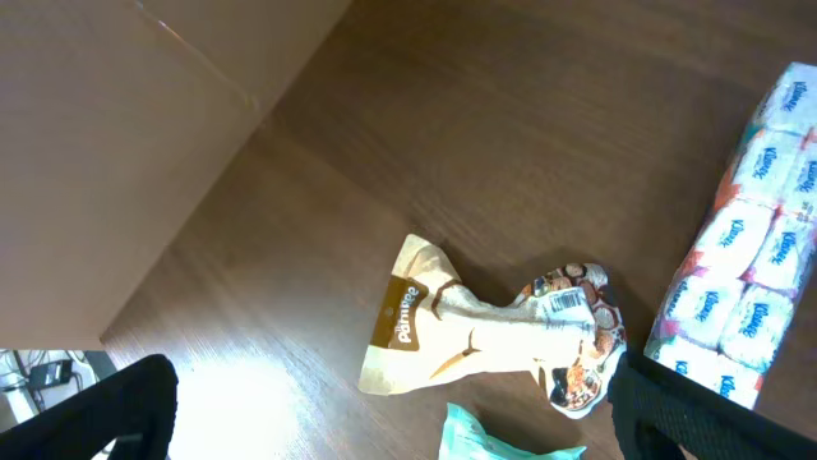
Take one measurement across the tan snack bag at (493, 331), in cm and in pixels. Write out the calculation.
True size ≈ 20.7 cm
Edge pixels: (379, 312), (620, 352)
Size in pixels = √((620 − 379)² + (352 − 312)²) = 244 px
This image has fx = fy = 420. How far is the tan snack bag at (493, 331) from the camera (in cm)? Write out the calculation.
Distance = focal length × true size / size in pixels = 420 × 20.7 / 244 = 35.6 cm
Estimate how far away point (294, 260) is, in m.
0.490
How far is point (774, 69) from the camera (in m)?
0.367
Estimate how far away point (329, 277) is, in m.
0.465
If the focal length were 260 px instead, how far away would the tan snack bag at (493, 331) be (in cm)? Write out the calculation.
Distance = focal length × true size / size in pixels = 260 × 20.7 / 244 = 22.1 cm
